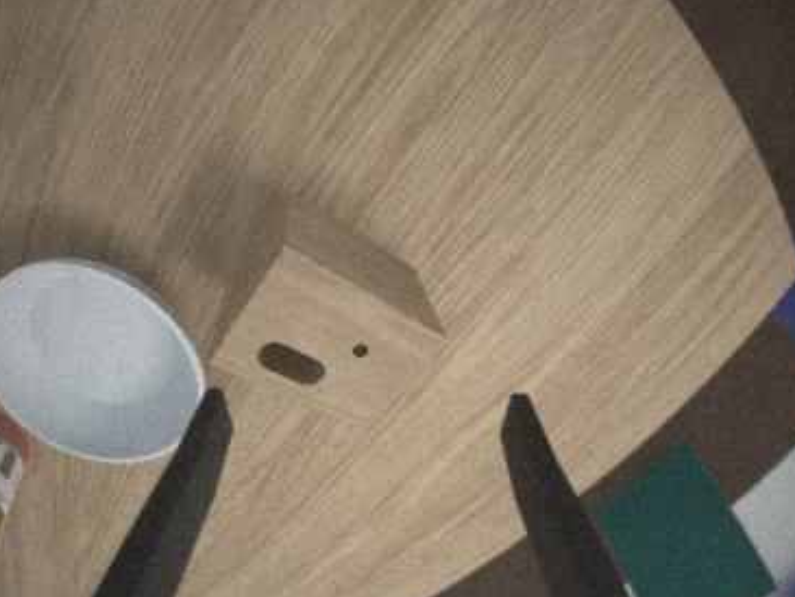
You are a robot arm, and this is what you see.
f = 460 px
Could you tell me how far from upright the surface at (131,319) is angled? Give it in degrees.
roughly 90 degrees

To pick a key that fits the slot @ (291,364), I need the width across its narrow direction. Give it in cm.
roughly 1.2 cm

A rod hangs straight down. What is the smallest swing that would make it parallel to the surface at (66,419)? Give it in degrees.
roughly 33 degrees

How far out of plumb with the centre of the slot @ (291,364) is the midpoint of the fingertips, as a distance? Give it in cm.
roughly 2.7 cm

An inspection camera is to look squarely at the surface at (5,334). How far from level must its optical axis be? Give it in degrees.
roughly 34 degrees

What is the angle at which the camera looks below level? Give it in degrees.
roughly 56 degrees

